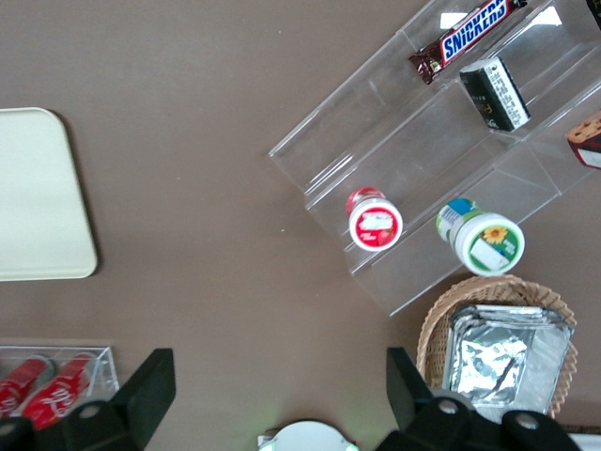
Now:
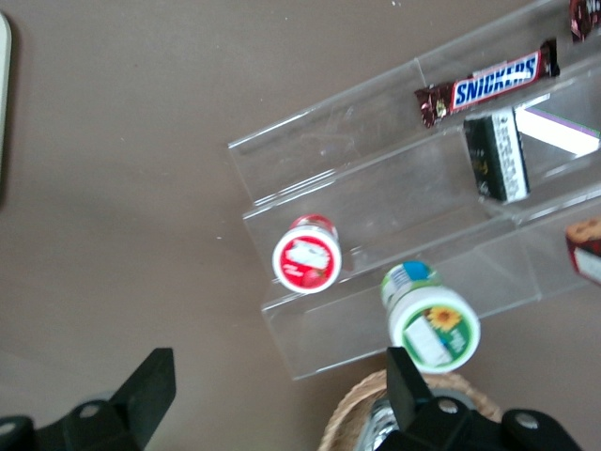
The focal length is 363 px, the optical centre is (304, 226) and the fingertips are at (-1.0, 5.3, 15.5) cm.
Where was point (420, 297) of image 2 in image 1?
[473, 225]
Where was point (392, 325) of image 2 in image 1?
[460, 251]
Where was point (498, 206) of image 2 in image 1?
[507, 133]
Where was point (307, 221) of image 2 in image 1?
[361, 195]
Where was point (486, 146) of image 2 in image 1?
[486, 91]
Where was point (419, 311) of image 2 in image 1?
[476, 235]
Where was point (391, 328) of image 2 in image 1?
[459, 254]
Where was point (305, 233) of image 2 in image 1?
[369, 206]
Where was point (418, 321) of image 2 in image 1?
[477, 242]
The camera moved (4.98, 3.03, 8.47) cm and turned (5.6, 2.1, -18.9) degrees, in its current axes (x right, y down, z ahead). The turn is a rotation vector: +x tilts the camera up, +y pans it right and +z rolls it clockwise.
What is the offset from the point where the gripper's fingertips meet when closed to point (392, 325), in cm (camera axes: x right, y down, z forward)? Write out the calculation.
Match in image 1: (460, 251)
Lens distortion: small
Corrected for the turn = (460, 251) rotated by (-5.6, -2.1, 18.9) degrees = (425, 333)
Parallax in x = 425 - 392 = 33 px
Pixels from centre = 425 - 304 = 121 px
Depth = (focal length · move right - pixels from centre · move ahead) / parallax = (363 · 4.98 - 121 · 8.47) / 33 = (1807.74 - 1024.87) / 33 = 782.87 / 33 = 23.7 cm
Right of the camera = (x - centre x) · depth / focal length = (392 - 304) · 23.7 / 363 = 5.7 cm
Down from the camera = (y - centre y) · depth / focal length = (325 - 226) · 23.7 / 363 = 6.5 cm
From the fingertips = (right, down, depth) - fingertips = (5.7, 6.5, 23.7) - (-1.0, 5.3, 15.5) = (6.7, 1.2, 8.2) cm
Is that point where the fingertips would close? no
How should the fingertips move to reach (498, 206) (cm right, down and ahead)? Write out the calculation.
Match in image 1: (507, 133)
Lens distortion: small
Corrected for the turn = (507, 133) rotated by (-5.6, -2.1, 18.9) degrees = (501, 237)
Parallax in y = 237 - 206 = 31 px
Pixels from centre = 237 - 226 = 11 px
Depth = (focal length · move down - pixels from centre · move ahead) / parallax = (363 · 3.03 - 11 · 8.47) / 31 = (1099.89 - 93.17) / 31 = 1006.72 / 31 = 32.5 cm
Right of the camera = (x - centre x) · depth / focal length = (498 - 304) · 32.5 / 363 = 17.4 cm
Down from the camera = (y - centre y) · depth / focal length = (206 - 226) · 32.5 / 363 = -1.8 cm
From the fingertips = (right, down, depth) - fingertips = (17.4, -1.8, 32.5) - (-1.0, 5.3, 15.5) = (18.4, -7.1, 17.0) cm
Is that point where the fingertips would close? no
